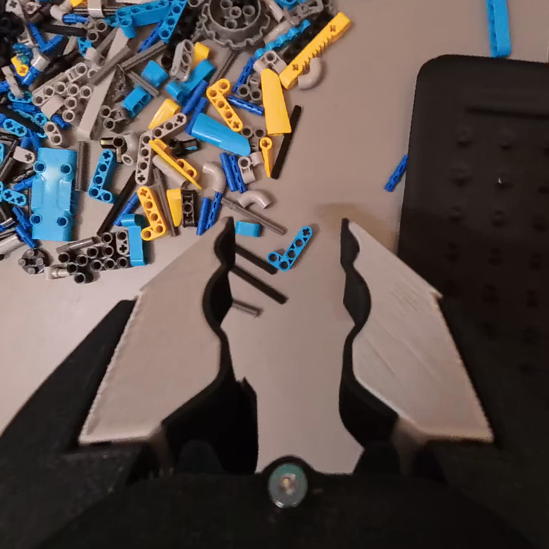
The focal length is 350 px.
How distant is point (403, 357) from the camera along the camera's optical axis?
0.08 metres

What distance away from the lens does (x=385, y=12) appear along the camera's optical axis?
20.6 centimetres

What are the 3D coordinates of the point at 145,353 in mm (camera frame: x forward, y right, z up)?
(80, -28, -17)

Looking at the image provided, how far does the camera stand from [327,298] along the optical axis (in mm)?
220

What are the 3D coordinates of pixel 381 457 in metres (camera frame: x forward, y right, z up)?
(0.059, 0.018, -0.030)

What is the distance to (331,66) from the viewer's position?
0.21 meters

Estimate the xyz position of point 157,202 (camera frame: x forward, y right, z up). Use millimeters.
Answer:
(219, -71, 46)

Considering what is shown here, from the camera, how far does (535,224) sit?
0.19m

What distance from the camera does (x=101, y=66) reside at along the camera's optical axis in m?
0.21

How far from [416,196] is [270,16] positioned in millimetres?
142

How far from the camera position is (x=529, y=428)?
0.204 ft

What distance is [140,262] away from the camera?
220 millimetres

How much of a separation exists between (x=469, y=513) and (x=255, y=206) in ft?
0.63

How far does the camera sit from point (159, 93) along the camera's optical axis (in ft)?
0.70
